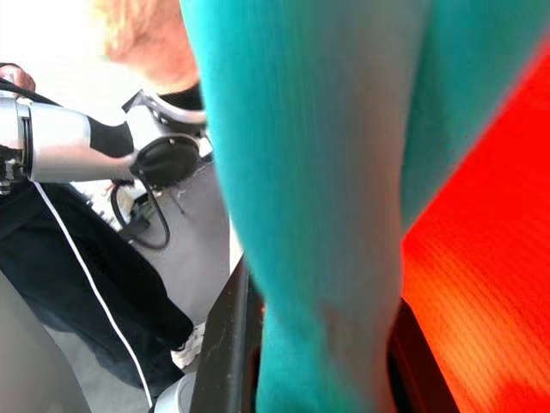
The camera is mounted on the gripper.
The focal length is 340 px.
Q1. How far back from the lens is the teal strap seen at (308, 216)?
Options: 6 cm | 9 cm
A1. 6 cm

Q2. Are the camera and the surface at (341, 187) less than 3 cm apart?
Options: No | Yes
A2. No

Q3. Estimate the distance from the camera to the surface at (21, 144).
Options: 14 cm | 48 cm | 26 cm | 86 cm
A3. 26 cm

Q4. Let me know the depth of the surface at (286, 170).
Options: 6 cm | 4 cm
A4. 6 cm

